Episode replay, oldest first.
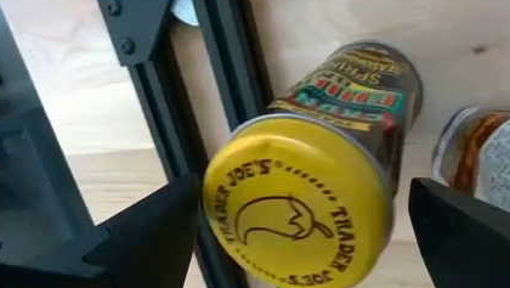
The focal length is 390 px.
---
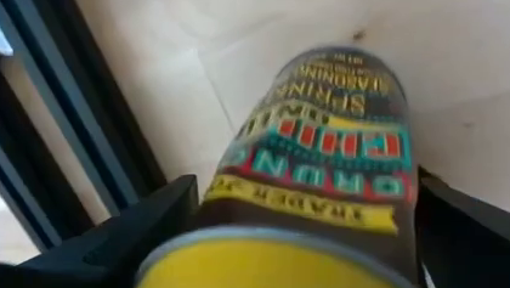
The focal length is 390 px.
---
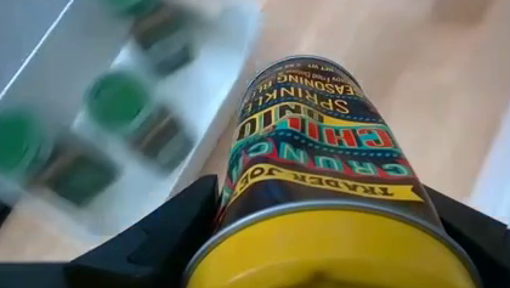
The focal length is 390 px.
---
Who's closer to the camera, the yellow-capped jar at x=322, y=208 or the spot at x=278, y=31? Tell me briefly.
The closer one is the yellow-capped jar at x=322, y=208.
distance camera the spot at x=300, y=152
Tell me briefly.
The camera is 8.2 centimeters from the spot at x=300, y=152.
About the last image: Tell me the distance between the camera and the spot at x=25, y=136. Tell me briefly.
The camera is 23.3 centimeters from the spot at x=25, y=136.
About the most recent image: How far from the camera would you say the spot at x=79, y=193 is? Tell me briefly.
Somewhere near 28.5 centimeters.
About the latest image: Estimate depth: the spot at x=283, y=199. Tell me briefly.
Somewhere near 6.8 centimeters.
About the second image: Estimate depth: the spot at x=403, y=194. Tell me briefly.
The camera is 7.8 centimeters from the spot at x=403, y=194.
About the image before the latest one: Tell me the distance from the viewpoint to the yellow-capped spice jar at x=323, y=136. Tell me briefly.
I'd say 8.8 centimeters.
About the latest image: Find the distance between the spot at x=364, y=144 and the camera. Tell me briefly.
Estimated at 8.7 centimeters.
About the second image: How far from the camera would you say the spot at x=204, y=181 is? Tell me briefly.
Depth: 17.4 centimeters.
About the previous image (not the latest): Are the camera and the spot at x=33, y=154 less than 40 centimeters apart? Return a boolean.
true
